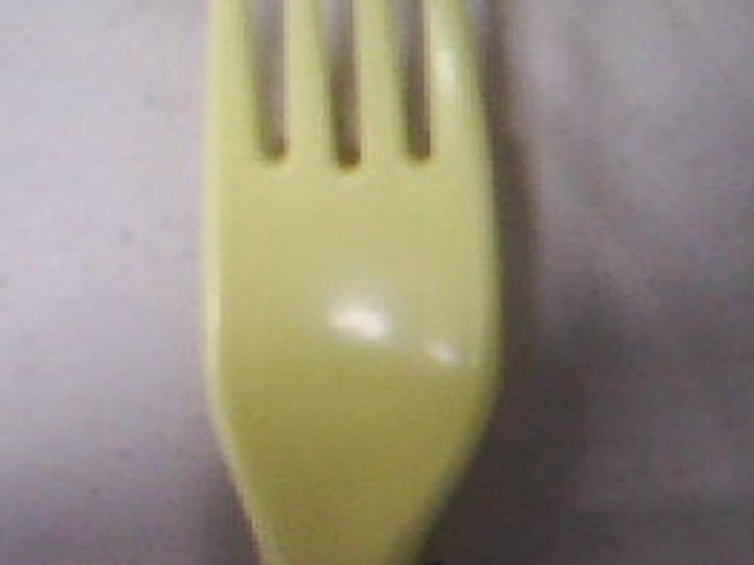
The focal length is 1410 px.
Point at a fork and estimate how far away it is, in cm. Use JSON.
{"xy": [351, 253], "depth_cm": 11.2}
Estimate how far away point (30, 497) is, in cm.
13.1
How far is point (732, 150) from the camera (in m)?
0.118
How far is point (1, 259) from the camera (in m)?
0.127
